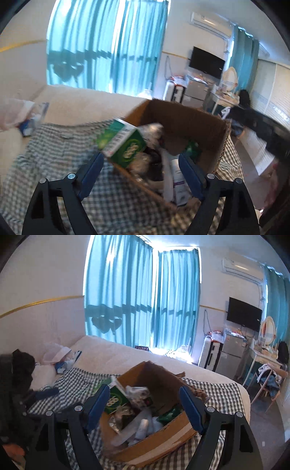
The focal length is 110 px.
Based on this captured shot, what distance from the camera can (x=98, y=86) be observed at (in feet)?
5.881

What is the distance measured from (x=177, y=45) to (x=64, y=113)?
207.6 cm

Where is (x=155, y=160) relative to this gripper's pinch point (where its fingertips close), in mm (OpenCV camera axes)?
(39, 60, 145)

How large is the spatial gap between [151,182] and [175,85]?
167.2 cm

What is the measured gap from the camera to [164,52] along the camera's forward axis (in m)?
1.721

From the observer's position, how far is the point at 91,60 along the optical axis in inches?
48.91

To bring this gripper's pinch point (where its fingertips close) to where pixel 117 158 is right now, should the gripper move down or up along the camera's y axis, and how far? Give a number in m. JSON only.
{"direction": "down", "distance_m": 0.039}

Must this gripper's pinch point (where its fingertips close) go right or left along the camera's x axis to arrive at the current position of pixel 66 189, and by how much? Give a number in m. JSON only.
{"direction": "left", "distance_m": 0.049}

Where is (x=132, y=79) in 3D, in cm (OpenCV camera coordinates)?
(-16.6, -91.5, 219.0)

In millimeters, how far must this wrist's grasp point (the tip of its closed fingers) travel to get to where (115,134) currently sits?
135

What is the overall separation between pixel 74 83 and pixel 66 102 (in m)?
0.703

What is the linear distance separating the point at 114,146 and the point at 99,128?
0.255 m

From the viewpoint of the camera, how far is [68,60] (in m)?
0.862

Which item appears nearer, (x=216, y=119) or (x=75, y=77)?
(x=216, y=119)

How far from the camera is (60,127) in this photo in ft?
1.377

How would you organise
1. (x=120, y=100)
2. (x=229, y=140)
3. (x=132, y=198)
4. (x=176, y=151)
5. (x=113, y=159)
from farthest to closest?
(x=120, y=100), (x=229, y=140), (x=176, y=151), (x=132, y=198), (x=113, y=159)

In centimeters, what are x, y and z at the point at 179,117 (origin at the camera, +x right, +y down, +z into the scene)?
(12.2, -1.8, 33.4)

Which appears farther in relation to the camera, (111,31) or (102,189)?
(111,31)

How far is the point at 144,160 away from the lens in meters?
0.276

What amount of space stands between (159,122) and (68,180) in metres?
0.387

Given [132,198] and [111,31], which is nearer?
[132,198]

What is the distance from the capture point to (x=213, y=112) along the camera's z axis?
1.657m

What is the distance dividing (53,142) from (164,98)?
5.658 feet

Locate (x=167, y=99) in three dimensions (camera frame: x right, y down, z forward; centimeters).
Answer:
(45.9, -41.1, 180.0)

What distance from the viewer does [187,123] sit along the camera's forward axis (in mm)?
323

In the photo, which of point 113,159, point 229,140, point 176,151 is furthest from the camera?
point 229,140

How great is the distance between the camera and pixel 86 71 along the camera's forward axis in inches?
48.15
